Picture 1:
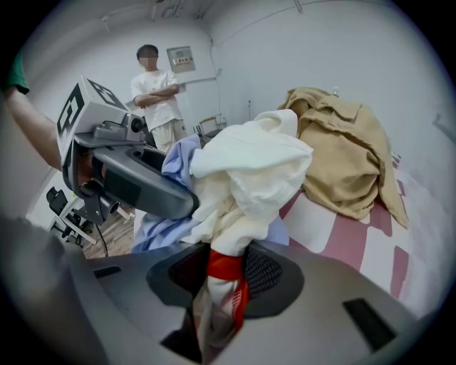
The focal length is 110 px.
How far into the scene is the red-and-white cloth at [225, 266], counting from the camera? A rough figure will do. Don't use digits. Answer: seven centimetres
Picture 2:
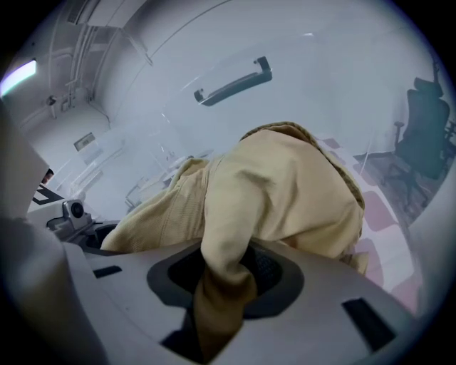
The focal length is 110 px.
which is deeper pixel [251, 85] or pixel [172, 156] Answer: pixel [172, 156]
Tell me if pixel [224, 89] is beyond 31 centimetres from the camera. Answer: no
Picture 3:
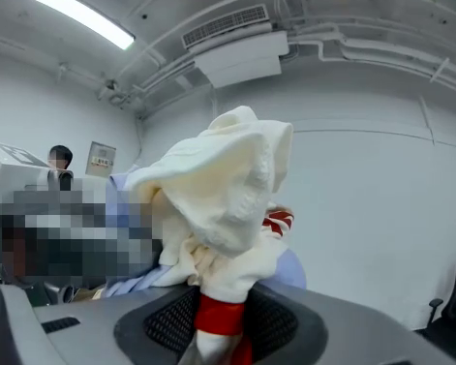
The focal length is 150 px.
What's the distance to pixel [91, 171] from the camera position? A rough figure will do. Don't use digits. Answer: one hundred eighty-two centimetres
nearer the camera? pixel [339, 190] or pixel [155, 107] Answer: pixel [339, 190]
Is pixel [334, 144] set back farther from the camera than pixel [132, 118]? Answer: no
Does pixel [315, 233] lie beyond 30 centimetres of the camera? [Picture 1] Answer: no
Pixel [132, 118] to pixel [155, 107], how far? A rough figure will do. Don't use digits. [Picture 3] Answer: fifty-four centimetres
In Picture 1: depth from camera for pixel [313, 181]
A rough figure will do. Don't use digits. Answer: sixteen centimetres
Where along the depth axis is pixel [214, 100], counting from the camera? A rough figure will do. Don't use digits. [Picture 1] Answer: one hundred ninety-four centimetres
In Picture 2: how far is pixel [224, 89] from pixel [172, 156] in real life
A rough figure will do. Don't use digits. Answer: fifty-three centimetres
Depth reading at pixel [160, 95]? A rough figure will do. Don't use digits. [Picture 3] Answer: two hundred thirty-six centimetres
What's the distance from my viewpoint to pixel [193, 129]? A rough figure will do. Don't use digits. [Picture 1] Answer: two hundred five centimetres
